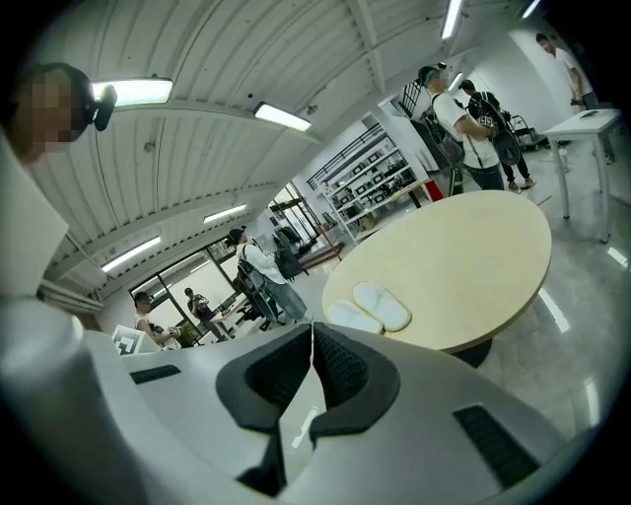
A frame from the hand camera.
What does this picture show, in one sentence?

It shows a gripper near a light-coloured table with white slippers on it, in a bright room where several people are standing.

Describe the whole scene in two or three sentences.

A fisheye view from a gripper shows a large indoor room with a ribbed white ceiling, bright light fixtures and a shiny grey floor. A pair of white slippers sits on a pale oval-looking table in front of the gripper. Several people stand around the room, some wearing backpacks, with shelves and large windows behind them.

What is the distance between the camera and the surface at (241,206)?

That's 3.60m.

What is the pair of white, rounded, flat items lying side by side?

A pair of slippers

